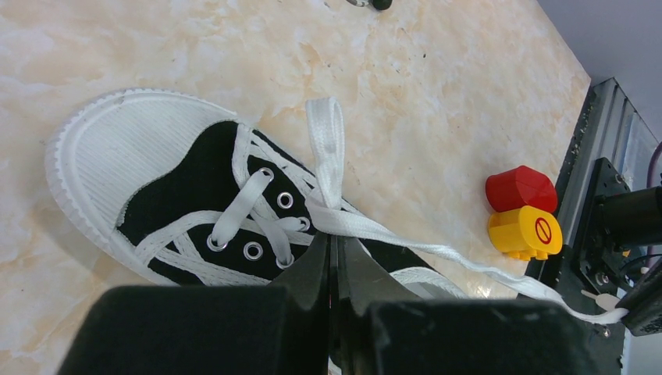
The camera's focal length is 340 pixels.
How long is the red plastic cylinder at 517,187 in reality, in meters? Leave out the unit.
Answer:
0.067
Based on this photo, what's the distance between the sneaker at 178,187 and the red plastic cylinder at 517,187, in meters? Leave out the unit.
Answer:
0.274
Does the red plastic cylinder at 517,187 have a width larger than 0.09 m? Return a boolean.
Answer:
false
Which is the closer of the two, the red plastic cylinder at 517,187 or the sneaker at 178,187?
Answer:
sneaker
